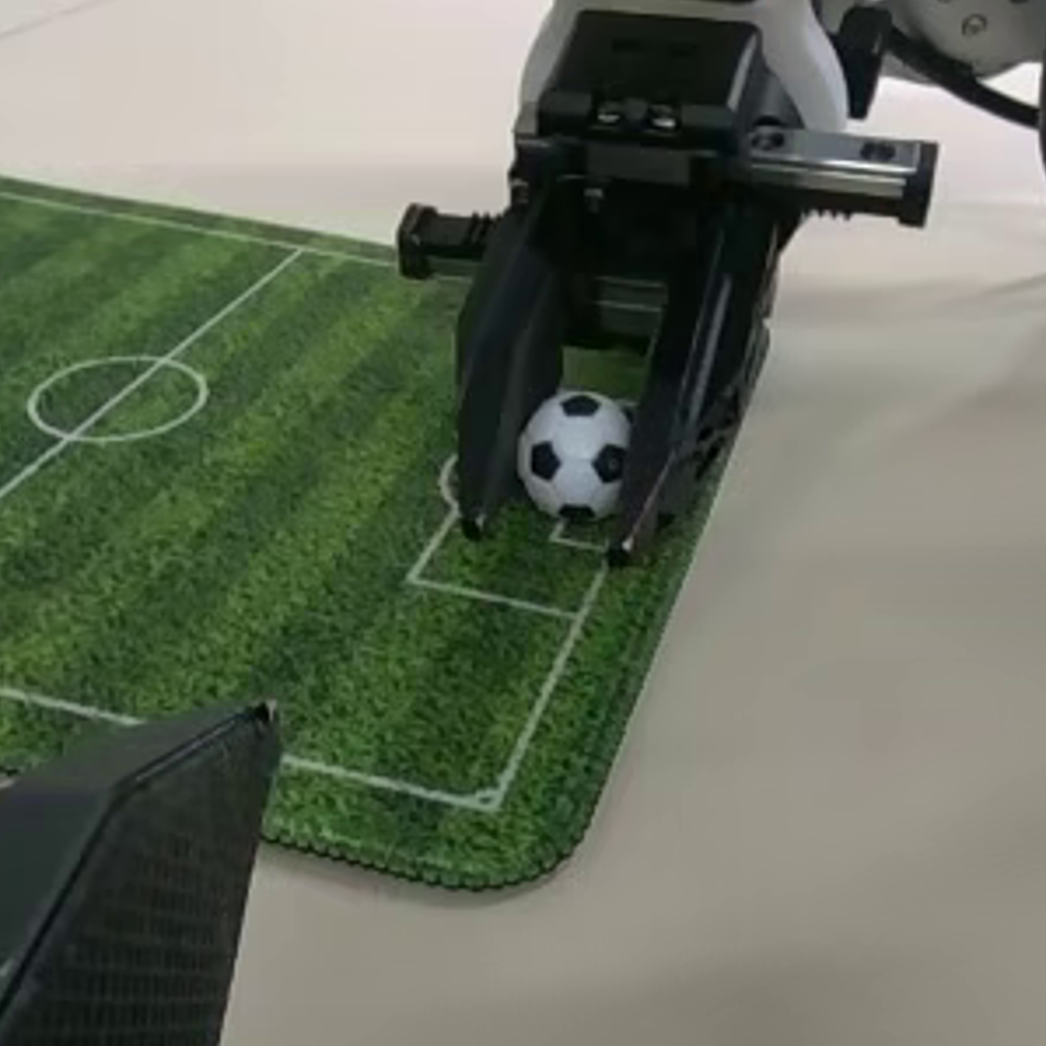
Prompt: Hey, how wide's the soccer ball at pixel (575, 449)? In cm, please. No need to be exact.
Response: 2 centimeters

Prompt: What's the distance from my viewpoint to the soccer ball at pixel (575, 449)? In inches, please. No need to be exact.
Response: 9 inches

